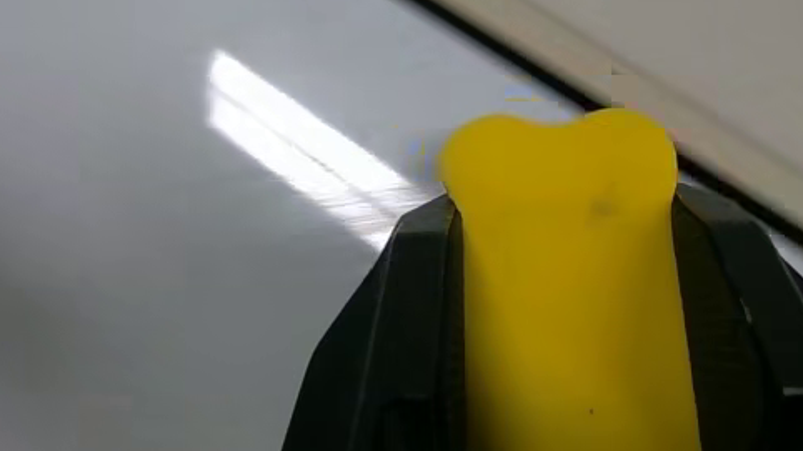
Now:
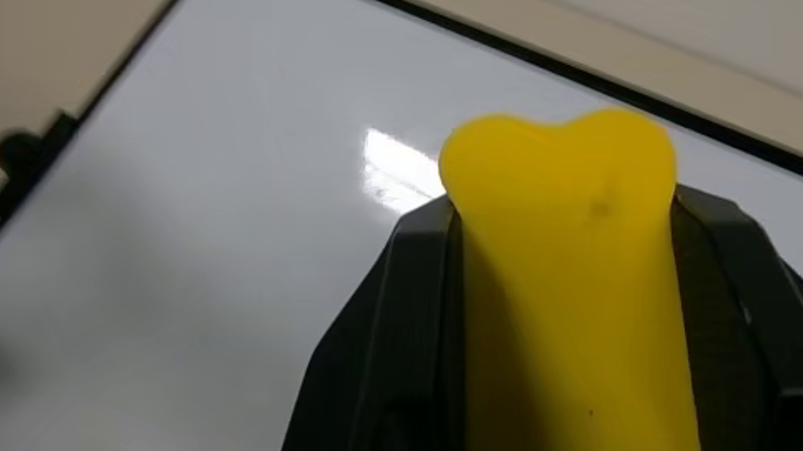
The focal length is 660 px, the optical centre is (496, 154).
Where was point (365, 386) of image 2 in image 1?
on the gripper
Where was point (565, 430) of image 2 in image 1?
moved
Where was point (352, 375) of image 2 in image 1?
on the gripper
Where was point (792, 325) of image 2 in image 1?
on the gripper
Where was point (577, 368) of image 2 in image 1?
moved
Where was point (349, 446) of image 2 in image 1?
on the gripper
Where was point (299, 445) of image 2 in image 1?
on the gripper
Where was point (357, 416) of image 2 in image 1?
on the gripper
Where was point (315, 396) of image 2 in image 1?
on the gripper
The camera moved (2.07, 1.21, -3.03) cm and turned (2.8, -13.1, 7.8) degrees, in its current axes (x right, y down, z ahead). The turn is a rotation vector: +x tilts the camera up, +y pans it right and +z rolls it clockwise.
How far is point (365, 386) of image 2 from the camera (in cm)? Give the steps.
In image 1: it moves with the camera, so can't triangulate
Depth by eye ~ 6.2 cm
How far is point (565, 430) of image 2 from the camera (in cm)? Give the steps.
In image 1: it moved, so can't triangulate
Depth by eye ~ 8.1 cm
